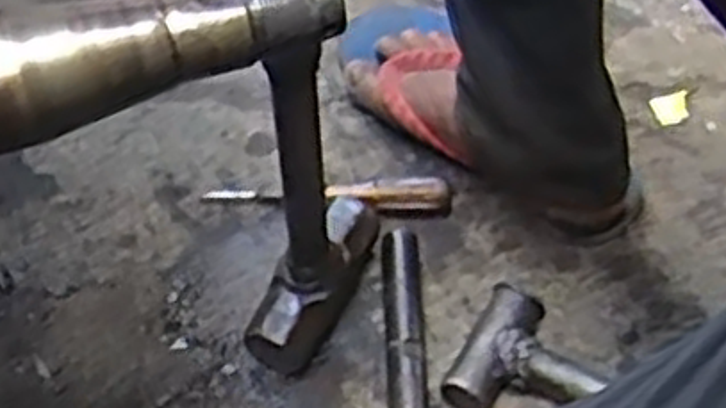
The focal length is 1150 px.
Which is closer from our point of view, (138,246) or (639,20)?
(138,246)

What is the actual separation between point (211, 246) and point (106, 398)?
5.52 inches

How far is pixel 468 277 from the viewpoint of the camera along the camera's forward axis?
0.837 meters

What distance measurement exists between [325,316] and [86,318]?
6.93 inches

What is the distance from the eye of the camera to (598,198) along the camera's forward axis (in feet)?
2.612

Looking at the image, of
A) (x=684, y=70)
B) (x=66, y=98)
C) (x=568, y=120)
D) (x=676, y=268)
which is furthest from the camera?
(x=684, y=70)

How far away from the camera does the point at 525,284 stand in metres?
0.833

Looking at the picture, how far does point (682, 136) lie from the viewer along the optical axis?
0.908 meters

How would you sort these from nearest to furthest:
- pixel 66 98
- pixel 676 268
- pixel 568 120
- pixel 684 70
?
pixel 66 98
pixel 568 120
pixel 676 268
pixel 684 70

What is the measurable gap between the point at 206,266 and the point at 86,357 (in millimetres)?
110

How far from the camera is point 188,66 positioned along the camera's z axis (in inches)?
13.98

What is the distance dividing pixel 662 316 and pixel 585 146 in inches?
5.44

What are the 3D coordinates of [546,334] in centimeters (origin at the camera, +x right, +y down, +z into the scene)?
(12.7, 9.0, 80.3)

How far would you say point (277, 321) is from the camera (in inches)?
29.92

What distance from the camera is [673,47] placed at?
955 millimetres

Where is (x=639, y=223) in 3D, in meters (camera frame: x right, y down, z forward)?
(0.203, 0.015, 0.861)

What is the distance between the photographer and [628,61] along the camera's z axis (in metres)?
0.953

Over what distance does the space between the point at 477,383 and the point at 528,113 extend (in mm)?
179

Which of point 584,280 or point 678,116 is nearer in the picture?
point 584,280

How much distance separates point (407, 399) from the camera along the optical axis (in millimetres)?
751

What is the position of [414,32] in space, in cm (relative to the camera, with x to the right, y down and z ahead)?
(4.1, -13.8, 93.5)

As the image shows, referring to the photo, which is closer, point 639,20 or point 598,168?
point 598,168

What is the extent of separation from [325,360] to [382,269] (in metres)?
0.082
